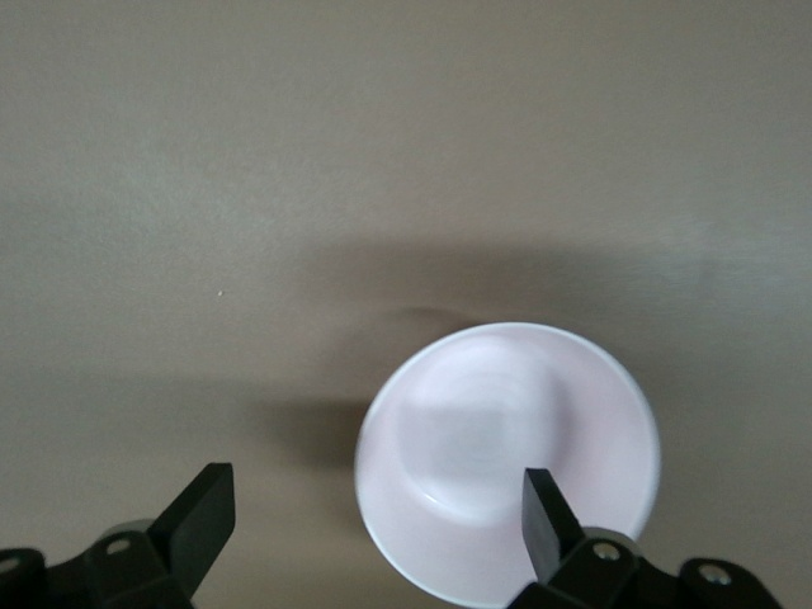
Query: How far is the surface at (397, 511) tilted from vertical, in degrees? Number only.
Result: 26
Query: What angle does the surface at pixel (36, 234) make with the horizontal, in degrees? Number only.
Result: 0
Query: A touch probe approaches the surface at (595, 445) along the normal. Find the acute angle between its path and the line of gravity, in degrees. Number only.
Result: 62
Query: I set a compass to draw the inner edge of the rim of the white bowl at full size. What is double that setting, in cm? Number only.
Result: 12
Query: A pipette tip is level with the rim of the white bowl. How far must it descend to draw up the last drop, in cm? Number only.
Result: 4
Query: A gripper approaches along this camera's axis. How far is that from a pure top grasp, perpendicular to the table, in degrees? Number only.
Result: 7
